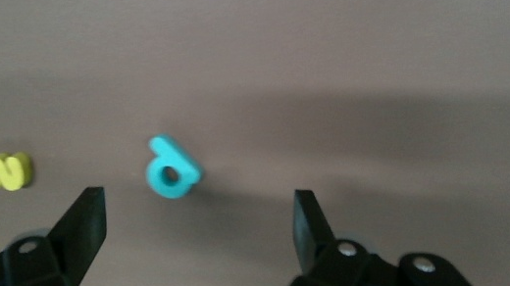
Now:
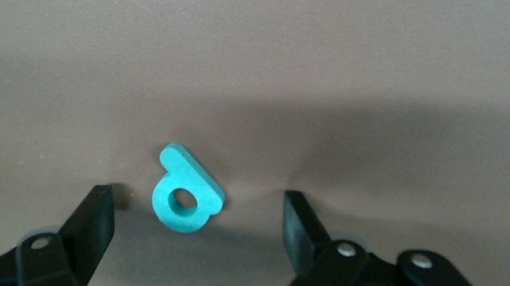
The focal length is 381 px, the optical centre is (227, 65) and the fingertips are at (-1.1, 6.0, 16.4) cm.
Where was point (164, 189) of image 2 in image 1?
[154, 167]
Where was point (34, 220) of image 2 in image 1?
[65, 198]
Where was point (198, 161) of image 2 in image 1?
[181, 146]
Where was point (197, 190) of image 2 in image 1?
[179, 167]
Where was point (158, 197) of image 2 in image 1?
[151, 173]
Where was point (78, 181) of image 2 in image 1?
[95, 167]
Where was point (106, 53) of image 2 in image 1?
[109, 68]
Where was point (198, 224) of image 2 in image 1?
[183, 191]
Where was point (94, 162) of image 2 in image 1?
[105, 151]
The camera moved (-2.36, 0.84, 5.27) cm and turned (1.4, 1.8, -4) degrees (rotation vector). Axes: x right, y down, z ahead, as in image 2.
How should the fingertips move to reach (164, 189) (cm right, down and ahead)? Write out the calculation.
Same point in image 1: (154, 167)
Lens distortion: small
Without the rotation = (154, 167) rotated by (-1.4, -1.8, 4) degrees = (134, 172)
Parallax in x = 134 - 164 = -30 px
Pixels from centre = 134 - 227 = -93 px
Depth = (focal length * move right - pixels from centre * move ahead) / parallax = (381 * (-2.36) - (-93) * 5.27) / (-30) = (-899.16 - (-490.11)) / (-30) = -409.05 / (-30) = 13.6 cm
Right of the camera = (x - centre x) * depth / focal length = (164 - 227) * 13.6 / 381 = -2.2 cm
Down from the camera = (y - centre y) * depth / focal length = (189 - 65) * 13.6 / 381 = 4.4 cm
From the fingertips = (right, down, depth) - fingertips = (-2.2, 4.4, 13.6) - (-1.1, 6.0, 16.4) = (-1.1, -1.6, -2.8) cm
Between the fingers? no
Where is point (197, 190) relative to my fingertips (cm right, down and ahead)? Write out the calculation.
Same point in image 1: (179, 167)
Lens distortion: small
Without the rotation = (179, 167) rotated by (-1.4, -1.8, 4) degrees = (159, 173)
Parallax in x = 159 - 197 = -38 px
Pixels from centre = 159 - 227 = -68 px
Depth = (focal length * move right - pixels from centre * move ahead) / parallax = (381 * (-2.36) - (-68) * 5.27) / (-38) = (-899.16 - (-358.36)) / (-38) = -540.8 / (-38) = 14.2 cm
Right of the camera = (x - centre x) * depth / focal length = (197 - 227) * 14.2 / 381 = -1.1 cm
Down from the camera = (y - centre y) * depth / focal length = (190 - 65) * 14.2 / 381 = 4.7 cm
From the fingertips = (right, down, depth) - fingertips = (-1.1, 4.7, 14.2) - (-1.1, 6.0, 16.4) = (0.0, -1.3, -2.2) cm
Between the fingers? maybe
